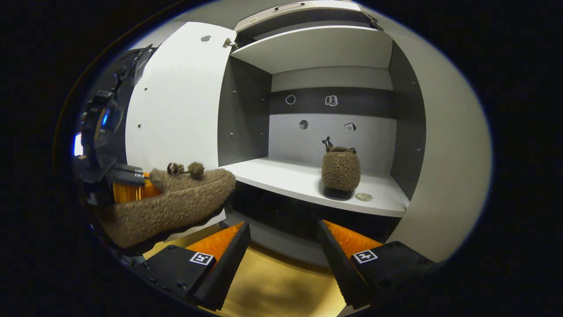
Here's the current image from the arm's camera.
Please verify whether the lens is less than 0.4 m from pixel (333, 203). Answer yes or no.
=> Yes
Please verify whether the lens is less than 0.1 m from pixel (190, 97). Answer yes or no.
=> No
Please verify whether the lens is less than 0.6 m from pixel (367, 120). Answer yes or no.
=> Yes
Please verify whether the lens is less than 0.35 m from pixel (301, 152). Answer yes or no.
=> No
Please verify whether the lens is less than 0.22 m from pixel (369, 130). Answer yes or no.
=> No
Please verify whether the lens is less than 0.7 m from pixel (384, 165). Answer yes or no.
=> Yes
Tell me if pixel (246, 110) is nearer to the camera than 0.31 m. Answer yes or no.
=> No
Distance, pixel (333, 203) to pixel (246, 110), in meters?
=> Best guess: 0.431 m.
